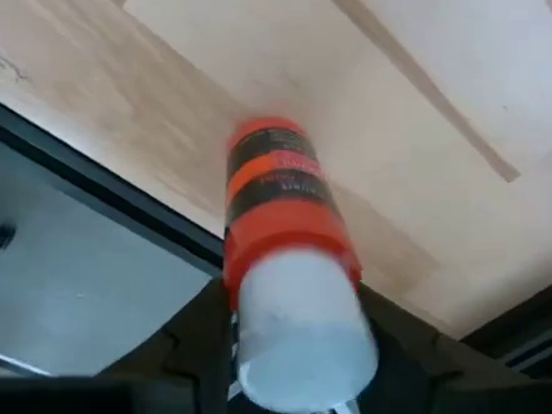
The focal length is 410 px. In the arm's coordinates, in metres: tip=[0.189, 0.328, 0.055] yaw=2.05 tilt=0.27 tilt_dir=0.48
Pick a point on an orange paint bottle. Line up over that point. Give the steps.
Orange paint bottle: pixel (281, 225)
Going straight down, the gripper lands at: (278, 178)
Error right in the image ≈ -0.004 m
Error up in the image ≈ 0.029 m (measured in the arm's xy plane; from this camera angle, the point appears below the landing spot)
Image right, in the arm's axes = (cos(yaw), sin(yaw)) = (cos(2.05), sin(2.05)) = (-0.461, 0.887)
Image up, in the arm's axes = (-sin(yaw), cos(yaw)) = (-0.887, -0.461)
Move = error right × image right + error up × image up = -0.004 × (-0.461, 0.887) + 0.029 × (-0.887, -0.461) = (-0.024, -0.017) m
New position = tip + move = (0.189, 0.328) + (-0.024, -0.017) = (0.165, 0.311) m
Length of the move = √((-0.024)² + (-0.017)²) = 0.029 m
Lined up before the move (within 0.02 m)? 0.029 ≥ 0.02, so no
